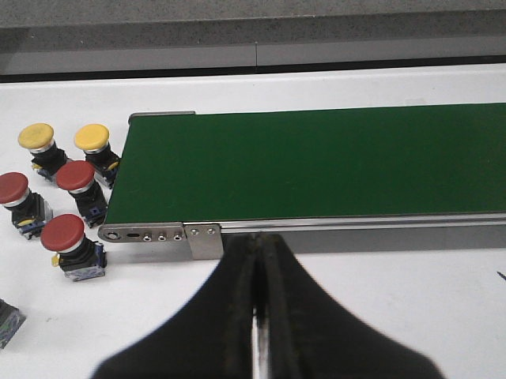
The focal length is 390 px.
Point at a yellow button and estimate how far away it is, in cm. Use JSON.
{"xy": [92, 137], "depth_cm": 43.2}
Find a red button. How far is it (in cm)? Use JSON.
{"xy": [64, 230], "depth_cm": 35.7}
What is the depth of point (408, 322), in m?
0.369
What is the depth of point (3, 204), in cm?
38.3
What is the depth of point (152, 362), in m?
0.058
